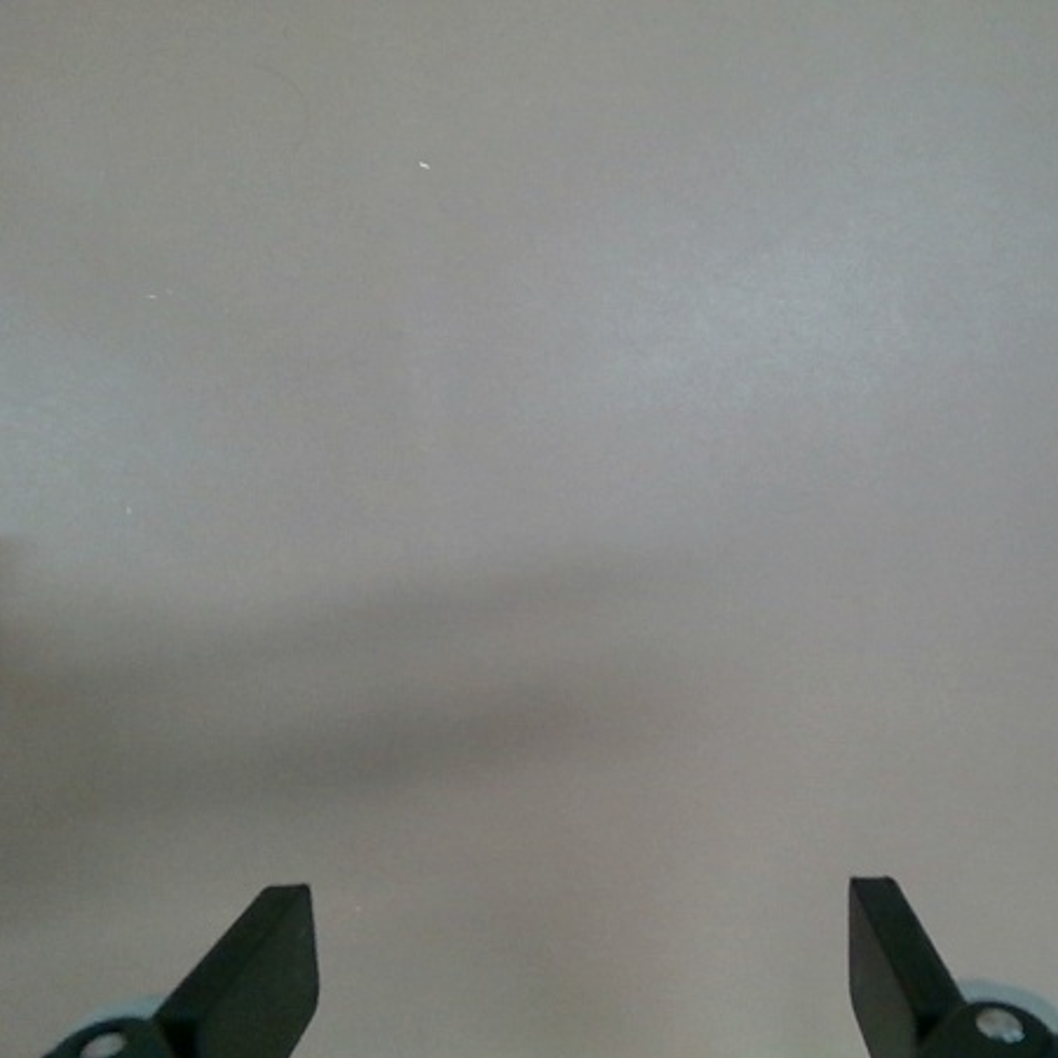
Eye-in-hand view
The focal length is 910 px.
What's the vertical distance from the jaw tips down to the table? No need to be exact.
46 centimetres
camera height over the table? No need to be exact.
61 centimetres
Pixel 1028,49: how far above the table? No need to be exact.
0 centimetres
